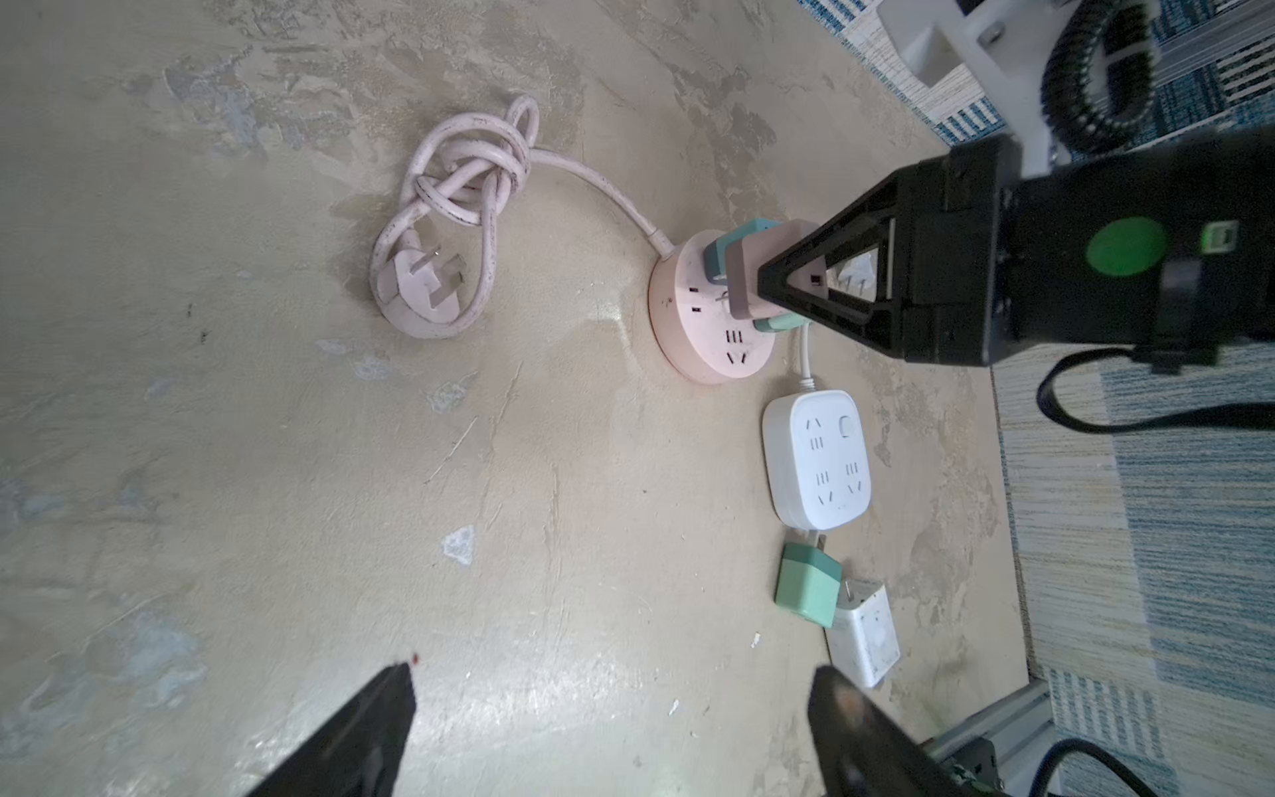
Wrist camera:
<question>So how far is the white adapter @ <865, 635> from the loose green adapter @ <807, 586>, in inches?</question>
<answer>2.6 in.</answer>
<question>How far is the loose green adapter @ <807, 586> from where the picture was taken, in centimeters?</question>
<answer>32.3 cm.</answer>
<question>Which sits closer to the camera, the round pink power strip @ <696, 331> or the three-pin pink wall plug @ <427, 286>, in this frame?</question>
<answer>The three-pin pink wall plug.</answer>
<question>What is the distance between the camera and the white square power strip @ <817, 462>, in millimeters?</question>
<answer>341 mm.</answer>
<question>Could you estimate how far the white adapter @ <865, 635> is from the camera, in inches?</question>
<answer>13.3 in.</answer>
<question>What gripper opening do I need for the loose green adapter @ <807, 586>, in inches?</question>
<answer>1.9 in.</answer>
